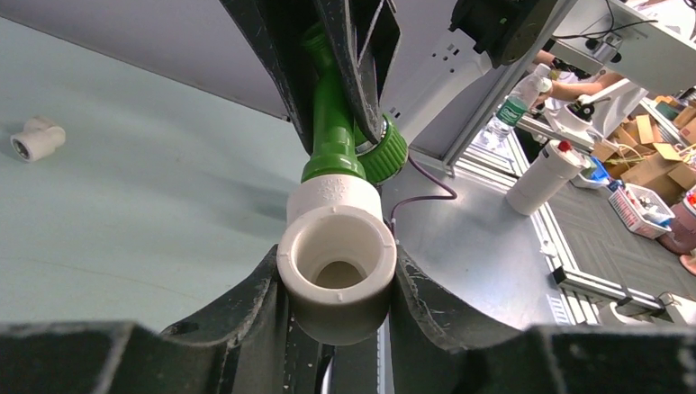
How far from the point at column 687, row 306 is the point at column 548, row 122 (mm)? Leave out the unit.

753

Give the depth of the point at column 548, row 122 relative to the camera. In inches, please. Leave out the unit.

53.3

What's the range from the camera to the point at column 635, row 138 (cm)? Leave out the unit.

380.8

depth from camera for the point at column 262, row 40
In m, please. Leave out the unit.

0.181

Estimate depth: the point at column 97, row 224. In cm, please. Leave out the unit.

47.9

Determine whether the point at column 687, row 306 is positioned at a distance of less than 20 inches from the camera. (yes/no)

No.

